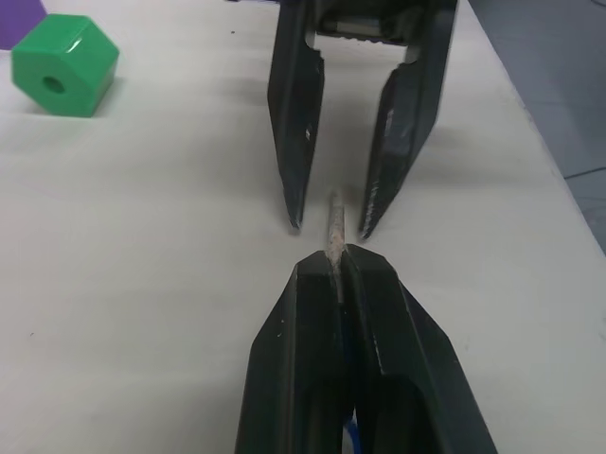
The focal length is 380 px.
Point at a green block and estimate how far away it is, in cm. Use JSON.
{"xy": [63, 61], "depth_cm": 14.1}
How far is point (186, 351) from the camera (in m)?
0.10
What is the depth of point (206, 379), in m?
0.10
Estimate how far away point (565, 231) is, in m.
0.13
